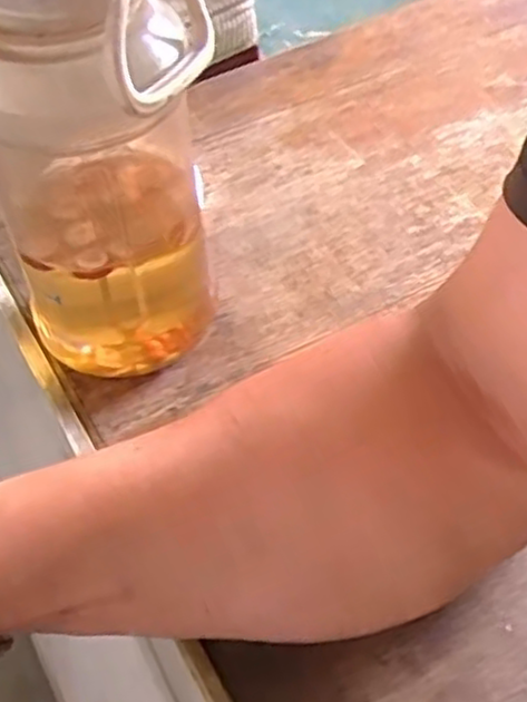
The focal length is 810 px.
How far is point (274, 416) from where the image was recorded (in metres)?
0.305

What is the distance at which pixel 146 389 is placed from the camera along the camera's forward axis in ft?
1.382

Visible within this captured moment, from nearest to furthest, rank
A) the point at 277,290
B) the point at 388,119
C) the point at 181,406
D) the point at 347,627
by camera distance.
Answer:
the point at 347,627 < the point at 181,406 < the point at 277,290 < the point at 388,119

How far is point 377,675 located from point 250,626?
0.060 metres

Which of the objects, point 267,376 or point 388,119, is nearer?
point 267,376

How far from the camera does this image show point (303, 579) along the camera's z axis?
29.8 cm

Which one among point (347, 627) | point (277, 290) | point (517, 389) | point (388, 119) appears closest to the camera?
point (517, 389)

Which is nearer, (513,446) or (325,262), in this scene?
(513,446)

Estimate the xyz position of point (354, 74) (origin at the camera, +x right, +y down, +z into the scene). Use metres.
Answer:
(0.068, -0.207, 0.591)

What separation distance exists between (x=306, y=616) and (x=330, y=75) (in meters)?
0.419

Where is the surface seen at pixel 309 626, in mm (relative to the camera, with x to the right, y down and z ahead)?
(17, 102, 309)

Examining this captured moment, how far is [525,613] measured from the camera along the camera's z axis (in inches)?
13.43

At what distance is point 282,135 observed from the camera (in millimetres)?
551

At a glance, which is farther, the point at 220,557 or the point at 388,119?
the point at 388,119

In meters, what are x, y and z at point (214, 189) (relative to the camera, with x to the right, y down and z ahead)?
(-0.032, -0.104, 0.518)

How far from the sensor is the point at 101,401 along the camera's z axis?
0.419m

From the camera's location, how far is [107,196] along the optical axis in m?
0.375

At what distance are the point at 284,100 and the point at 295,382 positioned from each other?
326 mm

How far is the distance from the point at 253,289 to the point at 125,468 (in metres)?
0.183

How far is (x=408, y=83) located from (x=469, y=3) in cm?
12.5

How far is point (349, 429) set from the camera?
29.5 cm

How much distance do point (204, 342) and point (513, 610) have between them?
7.82 inches

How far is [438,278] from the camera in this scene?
46.2cm
